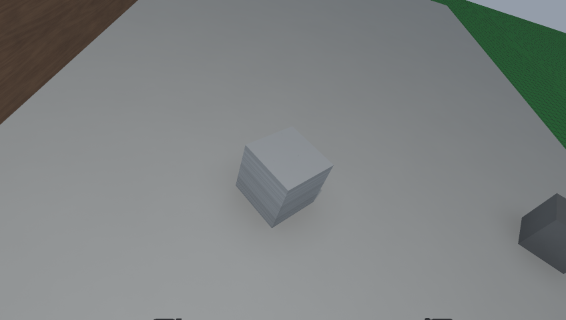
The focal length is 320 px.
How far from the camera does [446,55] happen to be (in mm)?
670

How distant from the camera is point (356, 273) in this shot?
0.858ft

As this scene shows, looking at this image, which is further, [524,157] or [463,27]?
[463,27]

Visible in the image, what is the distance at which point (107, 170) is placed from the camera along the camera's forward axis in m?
0.267

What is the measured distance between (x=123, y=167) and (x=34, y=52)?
368 mm

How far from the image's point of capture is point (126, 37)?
409mm

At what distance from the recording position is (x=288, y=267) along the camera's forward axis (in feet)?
0.818

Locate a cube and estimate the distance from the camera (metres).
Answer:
[281,175], 0.242 metres

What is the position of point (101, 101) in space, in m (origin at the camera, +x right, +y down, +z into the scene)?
(-0.184, -0.060, 0.320)

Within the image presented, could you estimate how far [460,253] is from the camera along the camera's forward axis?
0.305m

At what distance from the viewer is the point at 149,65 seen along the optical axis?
0.381 metres

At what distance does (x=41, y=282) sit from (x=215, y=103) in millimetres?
230

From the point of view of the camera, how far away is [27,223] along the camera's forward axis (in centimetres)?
22.2

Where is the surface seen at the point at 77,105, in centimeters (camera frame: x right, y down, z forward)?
(-20.1, -5.4, 30.8)

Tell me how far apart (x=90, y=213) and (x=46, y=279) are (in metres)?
0.051

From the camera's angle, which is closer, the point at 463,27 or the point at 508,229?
the point at 508,229

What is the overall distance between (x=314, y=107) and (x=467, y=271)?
0.244 meters
